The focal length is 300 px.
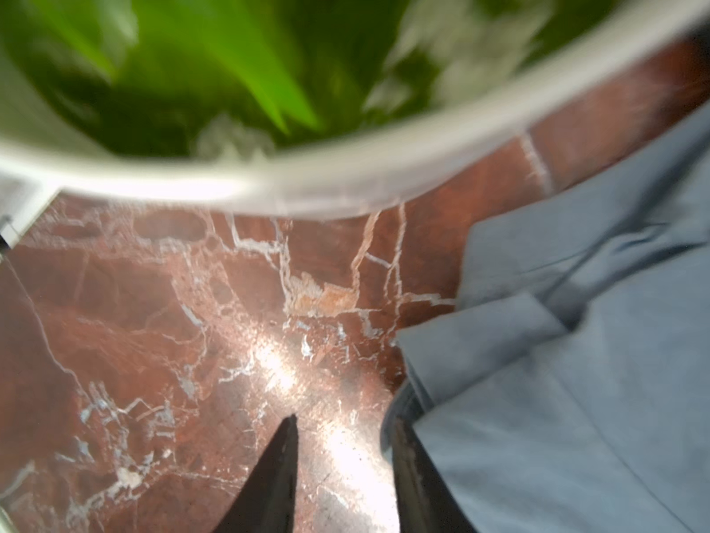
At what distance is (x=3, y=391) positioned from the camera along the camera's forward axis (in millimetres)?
156

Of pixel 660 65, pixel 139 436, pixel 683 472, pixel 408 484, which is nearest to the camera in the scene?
pixel 408 484

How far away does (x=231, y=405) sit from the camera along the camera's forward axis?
0.477 feet

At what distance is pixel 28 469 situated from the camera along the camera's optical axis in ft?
0.511

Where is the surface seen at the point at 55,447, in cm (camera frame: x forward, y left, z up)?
(15.4, 16.2, -9.1)

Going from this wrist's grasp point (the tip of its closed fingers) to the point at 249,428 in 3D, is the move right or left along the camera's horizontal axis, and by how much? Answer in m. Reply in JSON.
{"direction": "left", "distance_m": 0.047}

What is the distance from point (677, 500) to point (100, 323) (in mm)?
251

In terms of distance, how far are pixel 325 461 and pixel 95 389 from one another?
12.5cm

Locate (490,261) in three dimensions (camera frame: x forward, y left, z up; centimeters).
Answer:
(12.9, -5.7, 0.2)

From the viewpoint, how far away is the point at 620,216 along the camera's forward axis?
4.84 inches

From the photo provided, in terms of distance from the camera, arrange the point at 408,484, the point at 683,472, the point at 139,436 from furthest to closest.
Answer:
the point at 139,436, the point at 683,472, the point at 408,484

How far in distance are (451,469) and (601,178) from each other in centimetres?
12.3

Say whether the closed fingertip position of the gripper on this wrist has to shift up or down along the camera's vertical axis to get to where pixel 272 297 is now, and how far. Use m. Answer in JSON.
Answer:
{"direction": "up", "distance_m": 0.036}

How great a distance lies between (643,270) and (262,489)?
0.147 m

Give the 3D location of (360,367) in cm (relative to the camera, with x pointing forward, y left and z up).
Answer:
(14.0, -0.2, -4.4)

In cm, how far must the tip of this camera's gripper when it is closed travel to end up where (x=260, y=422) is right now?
6.9

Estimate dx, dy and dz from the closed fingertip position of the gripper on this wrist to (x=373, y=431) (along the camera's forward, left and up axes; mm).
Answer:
(46, -13, -21)

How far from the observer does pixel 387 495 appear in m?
0.140

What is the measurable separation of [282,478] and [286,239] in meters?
0.094

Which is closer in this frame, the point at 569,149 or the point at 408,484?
the point at 408,484

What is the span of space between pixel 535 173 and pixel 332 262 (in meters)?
0.096

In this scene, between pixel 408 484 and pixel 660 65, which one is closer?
pixel 408 484

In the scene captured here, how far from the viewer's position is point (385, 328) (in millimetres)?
139

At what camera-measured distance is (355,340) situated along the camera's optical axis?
0.459 ft

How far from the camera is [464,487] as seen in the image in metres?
0.110

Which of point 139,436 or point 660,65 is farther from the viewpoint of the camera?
point 139,436

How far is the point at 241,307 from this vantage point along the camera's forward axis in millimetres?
144
